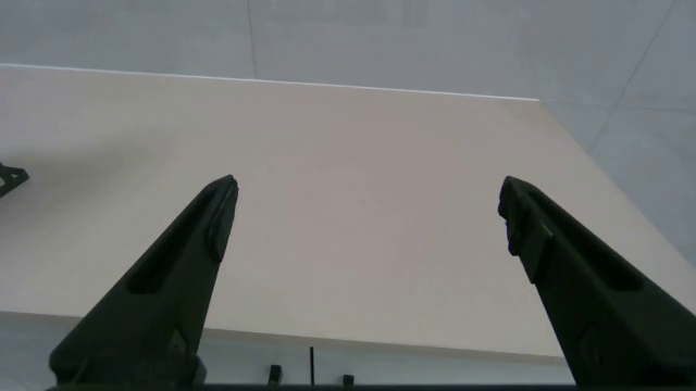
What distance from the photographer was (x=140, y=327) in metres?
0.064

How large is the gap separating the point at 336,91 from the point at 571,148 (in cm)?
41.8

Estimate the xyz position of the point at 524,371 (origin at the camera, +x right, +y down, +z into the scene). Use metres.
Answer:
(0.165, 0.163, 0.328)

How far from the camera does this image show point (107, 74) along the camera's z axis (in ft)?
2.313

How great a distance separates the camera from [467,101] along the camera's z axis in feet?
2.214

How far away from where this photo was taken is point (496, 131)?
1.962 ft

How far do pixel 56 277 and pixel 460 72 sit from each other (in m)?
0.754

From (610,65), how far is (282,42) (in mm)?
683

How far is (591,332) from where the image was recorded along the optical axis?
75mm

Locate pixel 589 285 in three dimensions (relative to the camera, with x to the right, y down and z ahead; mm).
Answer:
(52, 19, 76)

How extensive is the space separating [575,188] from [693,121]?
0.558 m

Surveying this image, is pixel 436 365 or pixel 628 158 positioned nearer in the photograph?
pixel 436 365

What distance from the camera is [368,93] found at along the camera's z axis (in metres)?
0.677

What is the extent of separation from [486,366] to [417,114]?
0.428m

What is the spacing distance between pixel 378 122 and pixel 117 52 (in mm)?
610

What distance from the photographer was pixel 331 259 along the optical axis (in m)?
0.383

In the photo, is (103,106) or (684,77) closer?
(103,106)

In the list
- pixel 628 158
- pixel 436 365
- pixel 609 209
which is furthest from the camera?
pixel 628 158

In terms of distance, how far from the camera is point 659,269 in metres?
0.393

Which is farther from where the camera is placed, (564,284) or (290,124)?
(290,124)

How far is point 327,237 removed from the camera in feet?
1.330

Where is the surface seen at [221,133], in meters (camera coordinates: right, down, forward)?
(-0.197, -0.101, 0.556)

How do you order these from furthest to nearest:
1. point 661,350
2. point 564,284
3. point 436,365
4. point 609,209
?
1. point 609,209
2. point 436,365
3. point 564,284
4. point 661,350
